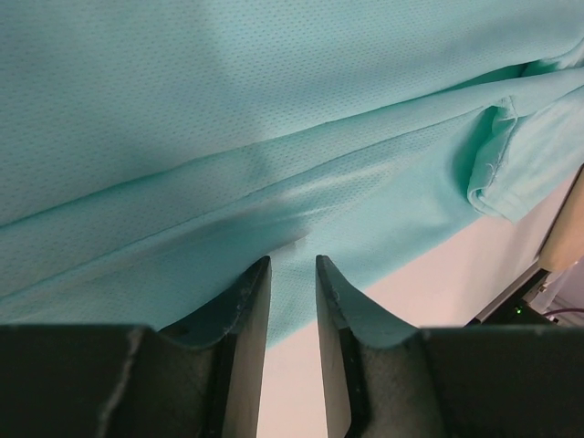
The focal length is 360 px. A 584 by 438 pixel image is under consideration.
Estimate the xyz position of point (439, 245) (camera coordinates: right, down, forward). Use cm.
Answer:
(9.6, 1.9, 23.5)

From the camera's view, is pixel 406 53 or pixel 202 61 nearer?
pixel 202 61

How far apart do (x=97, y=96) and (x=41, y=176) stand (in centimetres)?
2.3

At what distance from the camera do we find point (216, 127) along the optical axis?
103 millimetres

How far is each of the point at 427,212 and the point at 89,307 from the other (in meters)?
0.173

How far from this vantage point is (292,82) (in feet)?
0.364

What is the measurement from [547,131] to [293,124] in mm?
193

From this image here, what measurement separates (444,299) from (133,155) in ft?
1.015

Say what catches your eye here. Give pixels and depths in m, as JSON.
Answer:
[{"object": "mint cloth", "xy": [274, 109], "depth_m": 0.111}]

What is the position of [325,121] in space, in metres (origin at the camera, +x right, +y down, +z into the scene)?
(0.011, -0.033, 0.125)

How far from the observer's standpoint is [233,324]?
0.079 meters

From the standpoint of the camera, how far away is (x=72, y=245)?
9.5 cm

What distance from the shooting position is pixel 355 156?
0.469 feet

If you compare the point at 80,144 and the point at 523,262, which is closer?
the point at 80,144

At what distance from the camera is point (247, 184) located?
0.119 m

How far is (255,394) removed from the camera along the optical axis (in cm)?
9.8

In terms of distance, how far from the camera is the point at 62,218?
0.299ft

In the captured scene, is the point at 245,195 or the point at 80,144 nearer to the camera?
the point at 80,144
